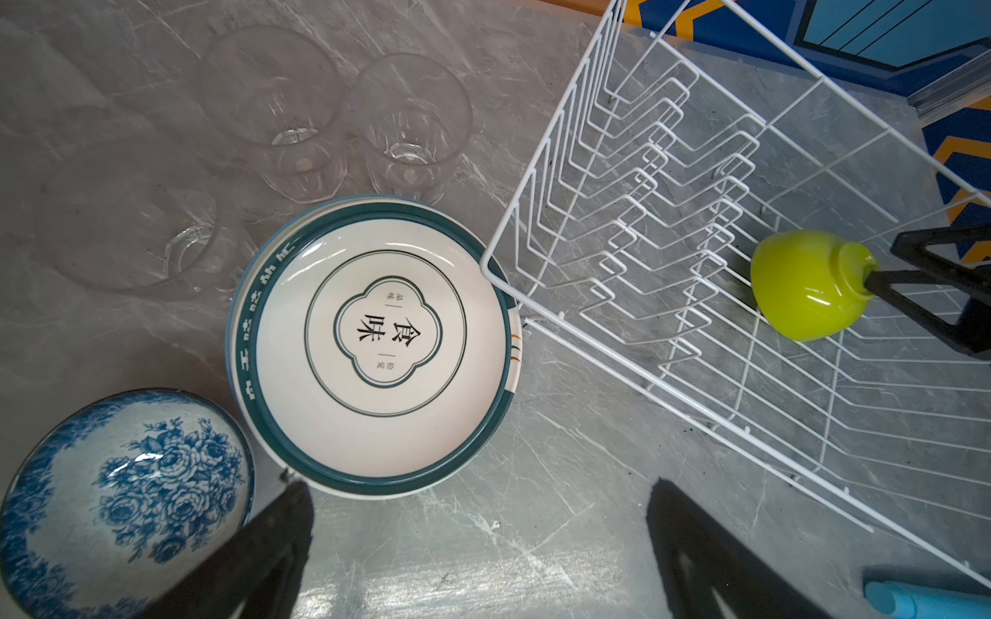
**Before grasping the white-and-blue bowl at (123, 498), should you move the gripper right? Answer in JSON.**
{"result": false}

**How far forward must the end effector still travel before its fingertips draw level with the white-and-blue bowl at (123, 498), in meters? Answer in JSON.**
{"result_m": 0.090}

